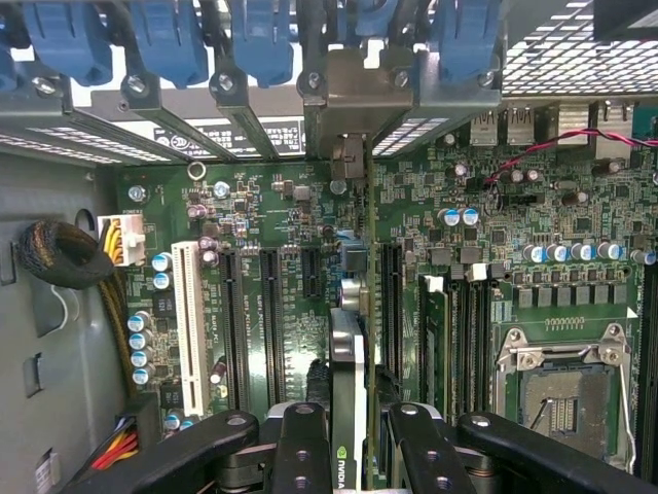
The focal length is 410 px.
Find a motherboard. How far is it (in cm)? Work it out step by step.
Position in the image: (508, 288)
Edges: (126, 269), (643, 309)
Size in the image = √((643 - 126)² + (309 - 269)²) = 519 px
True size ≈ 27.4 cm
Distance = focal length · true size / size in the image = 410 · 27.4 / 519 = 21.6 cm
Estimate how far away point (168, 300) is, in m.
0.203
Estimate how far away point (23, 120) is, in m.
0.096
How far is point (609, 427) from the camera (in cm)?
22.3
